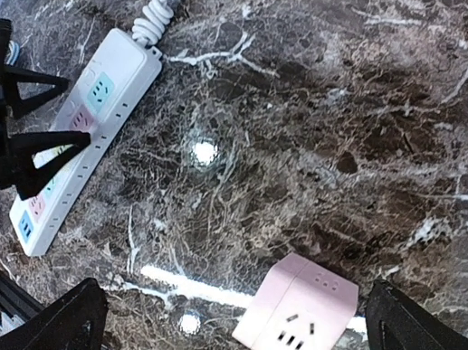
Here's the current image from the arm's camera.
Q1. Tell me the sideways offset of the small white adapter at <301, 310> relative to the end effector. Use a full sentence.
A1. Seen from the wrist camera, the small white adapter at <301, 310> is offset from the fingertips by 3.8 cm to the right.

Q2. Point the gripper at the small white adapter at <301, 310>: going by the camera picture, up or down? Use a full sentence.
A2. To be aimed dead at the small white adapter at <301, 310>, I should move in my camera view down.

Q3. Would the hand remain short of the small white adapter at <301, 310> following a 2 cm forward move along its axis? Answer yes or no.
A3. yes

